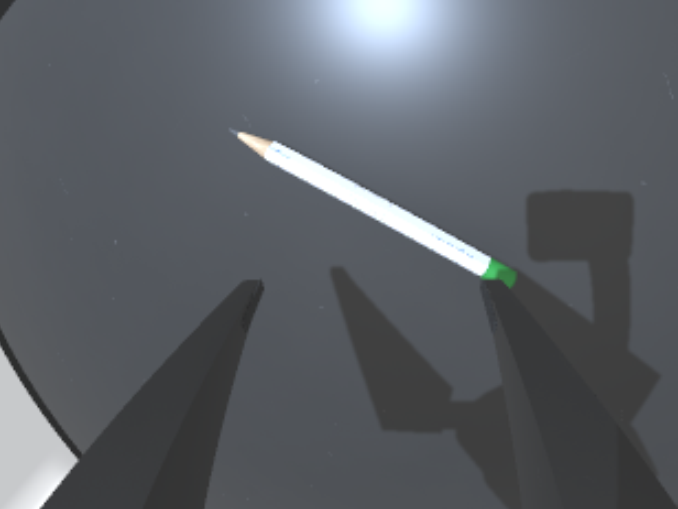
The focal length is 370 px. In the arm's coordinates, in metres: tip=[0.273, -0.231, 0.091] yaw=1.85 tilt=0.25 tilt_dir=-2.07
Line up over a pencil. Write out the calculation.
Pencil: pixel (379, 208)
Going straight down, the gripper lands at: (396, 231)
Error right in the image ≈ -0.004 m
Error up in the image ≈ 0.013 m
Image right, in the arm's axes = (cos(yaw), sin(yaw)) = (cos(1.85), sin(1.85)) = (-0.276, 0.961)
Image up, in the arm's axes = (-sin(yaw), cos(yaw)) = (-0.961, -0.276)
Move = error right × image right + error up × image up = -0.004 × (-0.276, 0.961) + 0.013 × (-0.961, -0.276) = (-0.011, -0.007) m
Target = tip + move = (0.273, -0.231) + (-0.011, -0.007) = (0.262, -0.238) m
Length of the move = √((-0.011)² + (-0.007)²) = 0.013 m
Lined up to begin with (within 0.02 m)? 0.013 < 0.02, so yes
